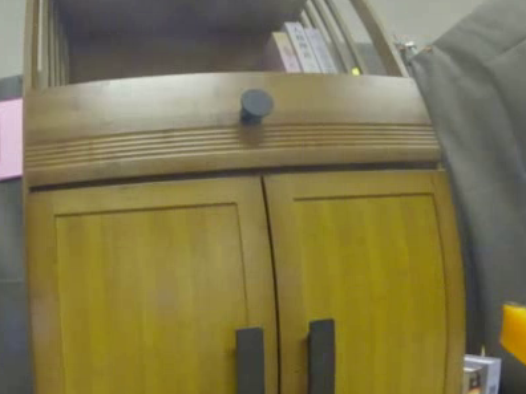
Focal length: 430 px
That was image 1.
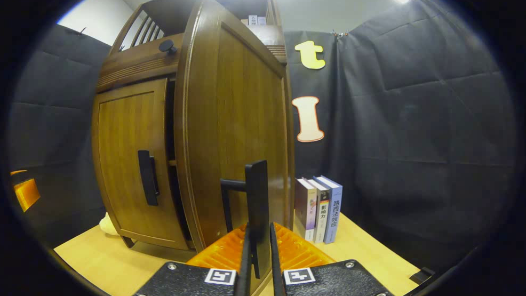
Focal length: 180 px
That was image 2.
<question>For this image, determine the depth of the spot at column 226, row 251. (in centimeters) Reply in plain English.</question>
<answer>Somewhere near 9.1 cm.</answer>
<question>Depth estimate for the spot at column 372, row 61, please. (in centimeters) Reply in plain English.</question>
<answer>Its depth is about 68.3 cm.</answer>
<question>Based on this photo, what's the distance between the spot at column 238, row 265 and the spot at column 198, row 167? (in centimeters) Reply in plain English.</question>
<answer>About 9.7 cm, straight-line.</answer>
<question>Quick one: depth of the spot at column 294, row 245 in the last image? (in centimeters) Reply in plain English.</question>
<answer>9.8 cm.</answer>
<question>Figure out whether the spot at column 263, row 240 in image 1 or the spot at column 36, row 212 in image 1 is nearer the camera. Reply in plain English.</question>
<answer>The spot at column 36, row 212 in image 1, I think.</answer>
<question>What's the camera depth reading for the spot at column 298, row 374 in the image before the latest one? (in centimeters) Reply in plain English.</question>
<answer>About 29.5 cm.</answer>
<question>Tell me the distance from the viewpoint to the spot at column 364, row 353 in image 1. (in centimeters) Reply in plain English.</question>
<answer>Estimated at 31.6 cm.</answer>
